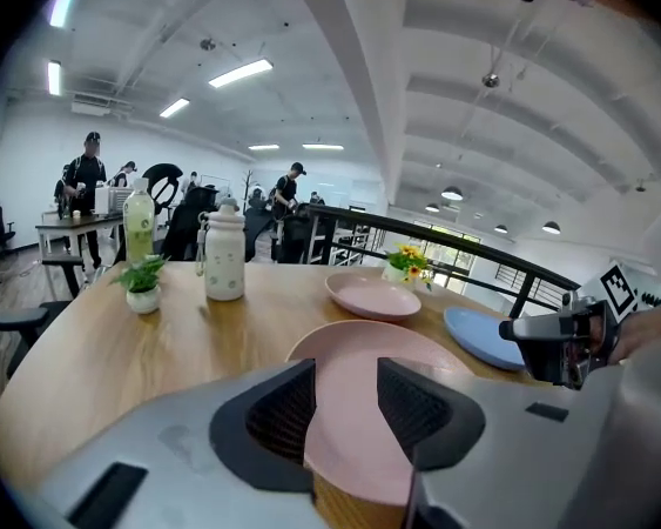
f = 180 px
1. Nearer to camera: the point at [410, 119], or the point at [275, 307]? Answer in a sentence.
The point at [275, 307] is closer to the camera.
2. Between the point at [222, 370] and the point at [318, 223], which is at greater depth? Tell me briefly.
The point at [318, 223], I'd say.
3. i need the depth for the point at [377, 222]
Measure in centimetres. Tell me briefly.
105 cm.
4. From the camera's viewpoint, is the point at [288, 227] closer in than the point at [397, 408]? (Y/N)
N.
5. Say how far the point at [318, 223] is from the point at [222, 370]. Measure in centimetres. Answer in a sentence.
They're about 118 cm apart.
